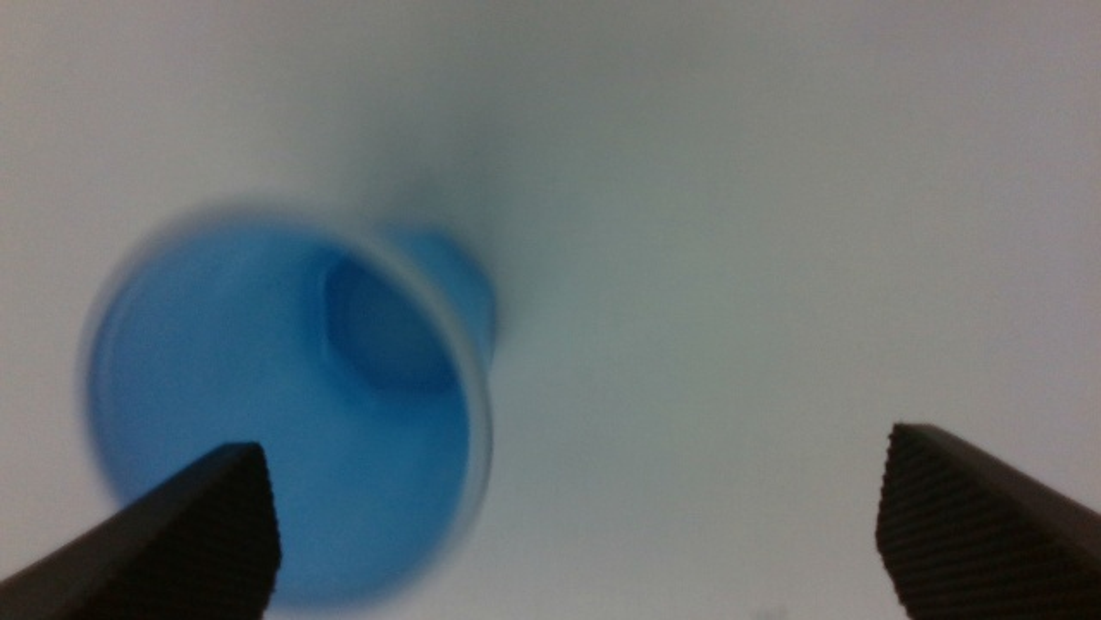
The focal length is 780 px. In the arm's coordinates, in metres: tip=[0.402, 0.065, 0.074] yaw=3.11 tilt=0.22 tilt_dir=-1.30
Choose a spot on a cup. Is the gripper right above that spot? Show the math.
Cup: pixel (293, 328)
Where the gripper would land: (593, 393)
Offset right in the picture ~ -0.074 m
Offset up in the picture ~ 0.019 m
Picture right, in the arm's axes = (cos(yaw), sin(yaw)) = (cos(3.11), sin(3.11)) = (-1.000, 0.032)
Picture up, in the arm's axes = (-sin(yaw), cos(yaw)) = (-0.032, -1.000)
Move = offset right * picture right + offset up * picture up = -0.074 * (-1.000, 0.032) + 0.019 * (-0.032, -1.000) = (0.073, -0.021) m
Goal = tip + move = (0.402, 0.065) + (0.073, -0.021) = (0.475, 0.044) m
Length of the move = sqrt(0.073**2 + (-0.021)**2) = 0.076 m
Lined up (within 0.02 m)? 0.076 >= 0.02, so no
